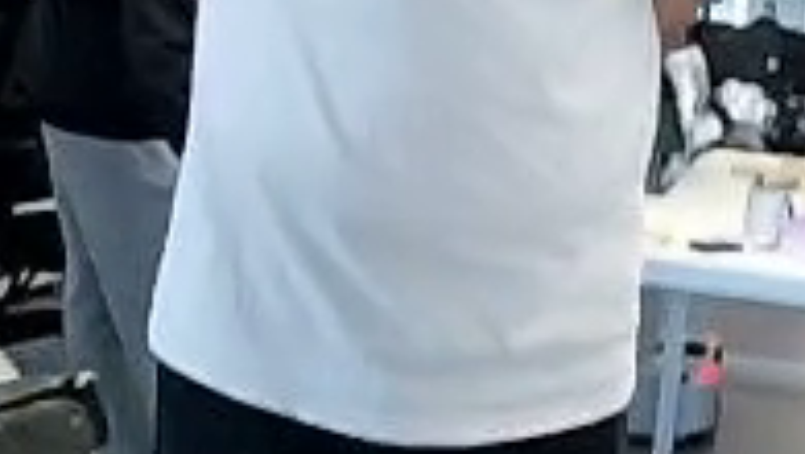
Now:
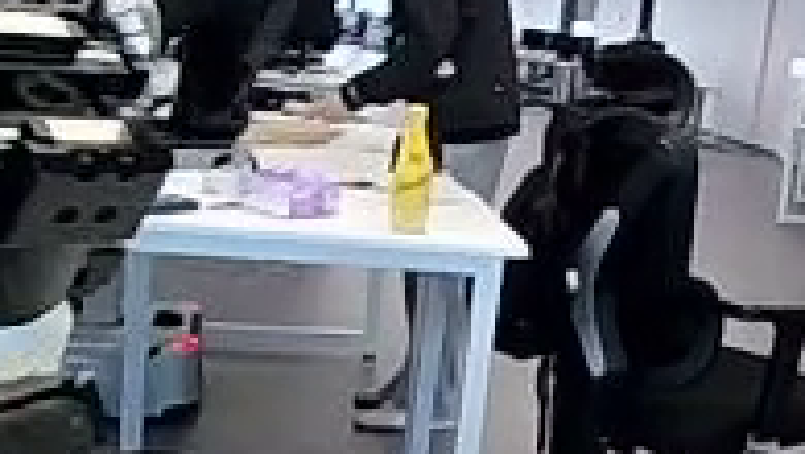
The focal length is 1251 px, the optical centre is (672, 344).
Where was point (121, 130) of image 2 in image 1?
moved
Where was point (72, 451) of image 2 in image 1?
on the gripper
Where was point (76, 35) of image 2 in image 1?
moved
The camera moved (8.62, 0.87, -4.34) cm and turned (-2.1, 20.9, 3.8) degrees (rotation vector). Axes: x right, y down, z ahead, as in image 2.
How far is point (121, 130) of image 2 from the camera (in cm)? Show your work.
Same point in image 1: it moved, so can't triangulate
Estimated depth ~ 33.5 cm
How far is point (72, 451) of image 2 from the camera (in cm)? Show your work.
Same point in image 1: it moves with the camera, so can't triangulate
Estimated depth ~ 9.4 cm
